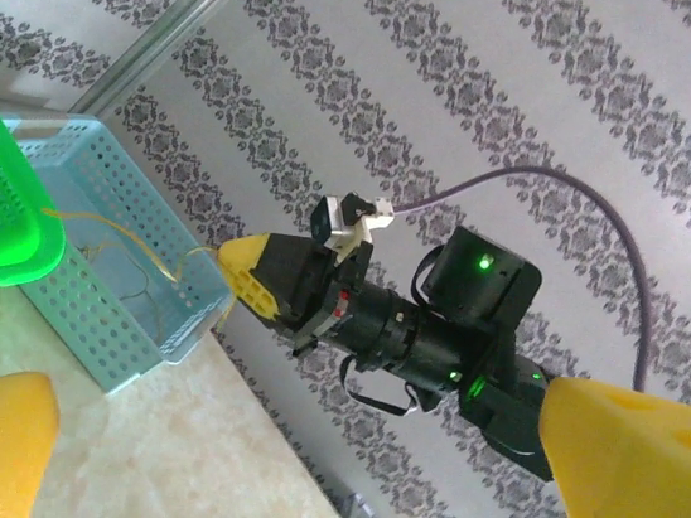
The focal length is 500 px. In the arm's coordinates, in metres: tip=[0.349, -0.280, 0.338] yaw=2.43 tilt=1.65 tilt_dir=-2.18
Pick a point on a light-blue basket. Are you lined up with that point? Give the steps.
Light-blue basket: pixel (115, 330)
Where the gripper would land, going straight down: below the picture
Offset right in the picture ~ 0.029 m
Offset up in the picture ~ 0.319 m
Picture right, in the arm's axes = (cos(yaw), sin(yaw)) = (cos(2.43), sin(2.43)) = (-0.757, 0.653)
Picture up, in the arm's axes = (-sin(yaw), cos(yaw)) = (-0.653, -0.757)
Move = offset right * picture right + offset up * picture up = 0.029 * (-0.757, 0.653) + 0.319 * (-0.653, -0.757) = (-0.230, -0.223) m
Target = tip + move = (0.349, -0.280) + (-0.230, -0.223) = (0.119, -0.503) m
Length of the move = sqrt((-0.230)**2 + (-0.223)**2) = 0.320 m
Lined up (within 0.02 m)? 0.320 >= 0.02, so no
